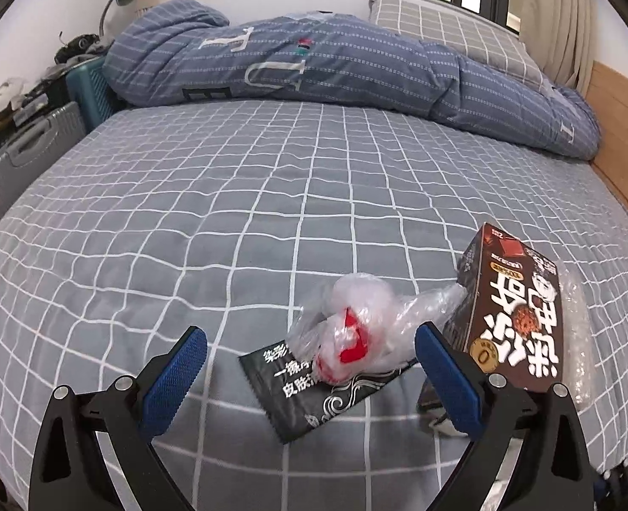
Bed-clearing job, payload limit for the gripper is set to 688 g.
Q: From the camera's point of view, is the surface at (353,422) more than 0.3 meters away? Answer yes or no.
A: No
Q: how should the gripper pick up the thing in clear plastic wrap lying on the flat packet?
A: Close gently around the wrapped lump and lift slowly so it isn't crushed and the loose plastic doesn't snag.
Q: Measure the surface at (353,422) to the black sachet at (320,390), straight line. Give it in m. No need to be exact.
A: ~0.03 meters
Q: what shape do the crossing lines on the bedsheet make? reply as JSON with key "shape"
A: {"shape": "squares"}
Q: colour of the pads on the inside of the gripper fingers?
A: dark blue
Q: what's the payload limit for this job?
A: The payload limit is 688 g.
